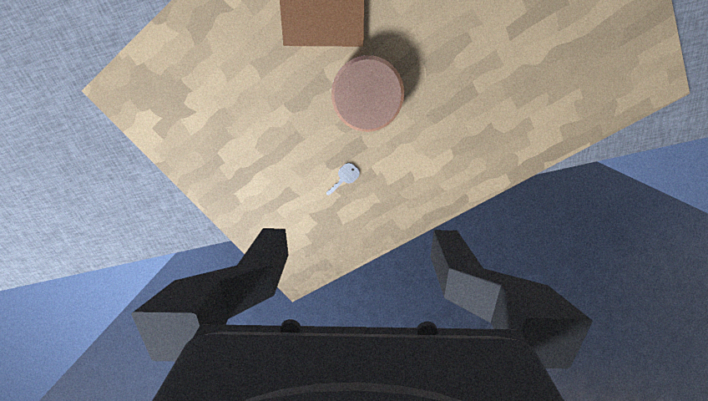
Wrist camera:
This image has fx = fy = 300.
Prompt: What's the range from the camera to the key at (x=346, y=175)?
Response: 42.9 cm

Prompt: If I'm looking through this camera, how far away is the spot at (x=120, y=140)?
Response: 42.0 cm

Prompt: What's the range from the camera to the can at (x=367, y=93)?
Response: 35.0 cm

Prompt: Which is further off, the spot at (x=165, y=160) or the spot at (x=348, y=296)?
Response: the spot at (x=348, y=296)

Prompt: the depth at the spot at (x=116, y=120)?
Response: 40.6 cm

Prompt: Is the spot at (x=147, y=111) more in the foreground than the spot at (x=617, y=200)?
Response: yes

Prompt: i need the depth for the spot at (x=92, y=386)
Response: 75.6 cm

